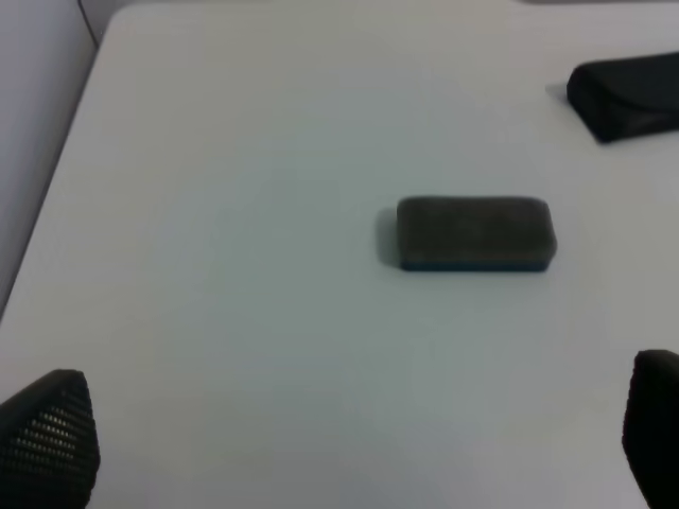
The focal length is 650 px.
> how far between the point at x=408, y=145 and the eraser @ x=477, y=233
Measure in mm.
About 123 mm apart.
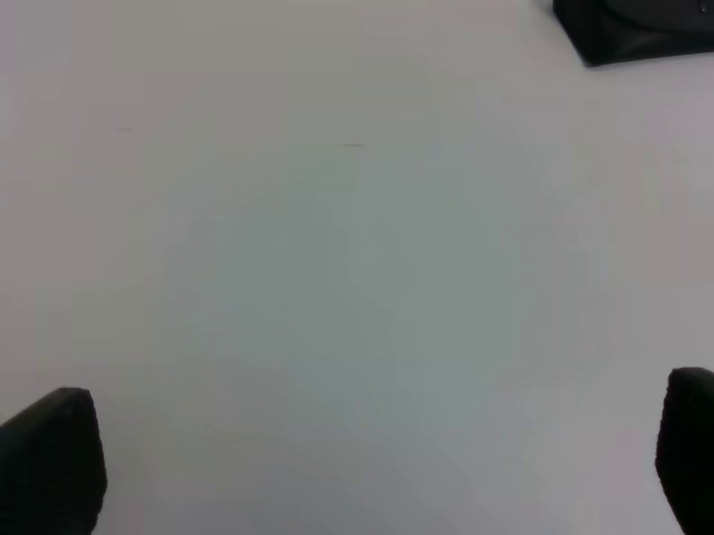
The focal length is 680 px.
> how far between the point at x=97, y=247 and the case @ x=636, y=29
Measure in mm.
About 376 mm apart.
